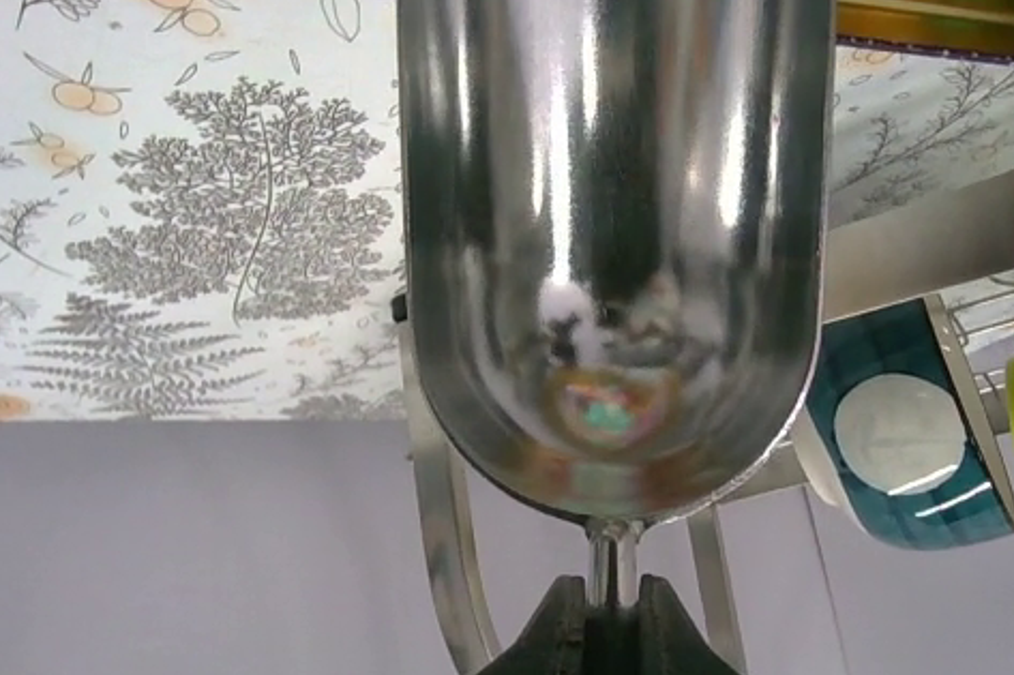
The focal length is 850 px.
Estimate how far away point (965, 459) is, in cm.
28.2
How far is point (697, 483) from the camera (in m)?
0.11
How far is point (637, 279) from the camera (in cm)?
9.8
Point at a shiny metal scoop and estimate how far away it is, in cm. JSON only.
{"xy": [616, 61], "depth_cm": 8.8}
